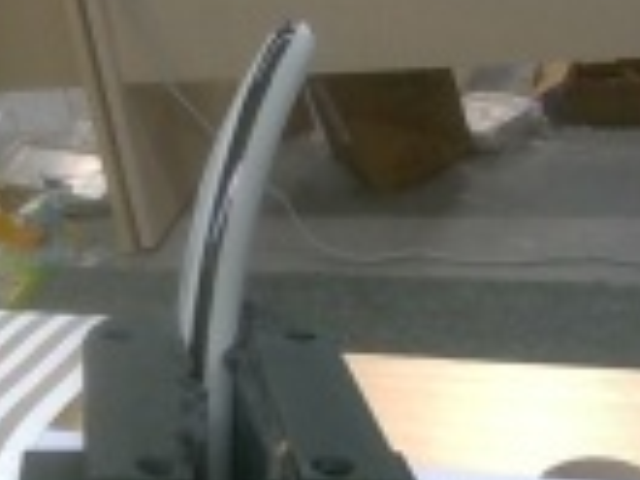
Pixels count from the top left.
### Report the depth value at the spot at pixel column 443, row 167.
Approx. 2.09 metres.

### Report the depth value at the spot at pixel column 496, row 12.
Approx. 1.64 metres.

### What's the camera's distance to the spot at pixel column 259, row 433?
Approx. 0.08 metres.

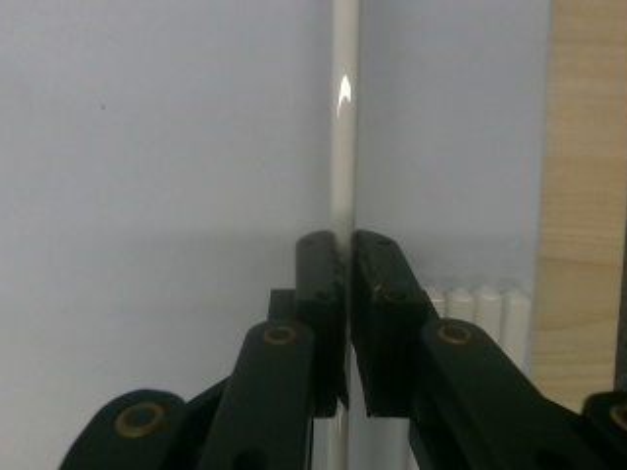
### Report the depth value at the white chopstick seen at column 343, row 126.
Approx. 0.10 metres.

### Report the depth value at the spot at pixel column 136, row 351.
Approx. 0.13 metres.

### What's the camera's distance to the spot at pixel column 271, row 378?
Approx. 0.06 metres.

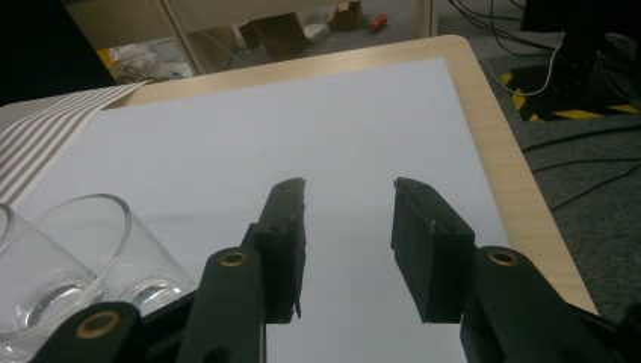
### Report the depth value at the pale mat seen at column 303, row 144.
Approx. 0.30 metres.

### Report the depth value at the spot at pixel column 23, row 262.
Approx. 0.17 metres.

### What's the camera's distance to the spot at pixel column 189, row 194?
Approx. 0.29 metres.

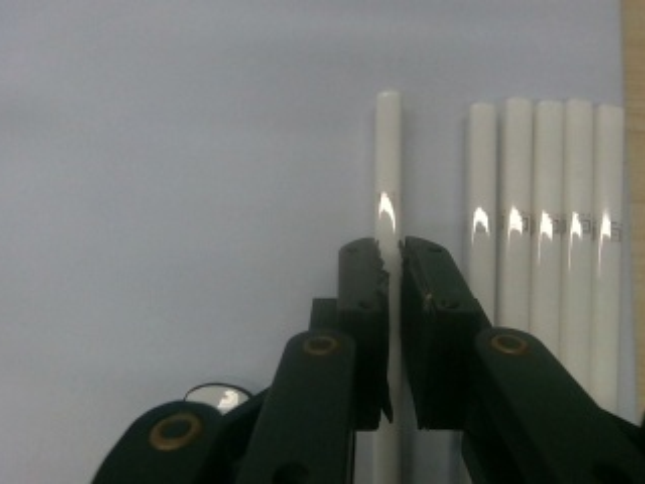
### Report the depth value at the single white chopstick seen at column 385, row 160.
Approx. 0.12 metres.

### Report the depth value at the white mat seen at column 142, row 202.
Approx. 0.13 metres.

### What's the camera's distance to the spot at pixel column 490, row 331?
Approx. 0.07 metres.

